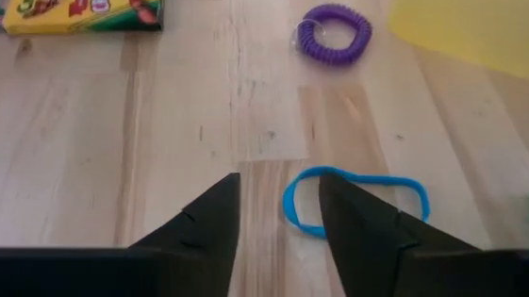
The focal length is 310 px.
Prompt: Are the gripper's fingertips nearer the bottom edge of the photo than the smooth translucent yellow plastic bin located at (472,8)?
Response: yes

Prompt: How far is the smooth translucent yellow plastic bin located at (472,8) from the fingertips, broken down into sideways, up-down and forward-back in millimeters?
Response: right: 117 millimetres, up: 62 millimetres, forward: 94 millimetres

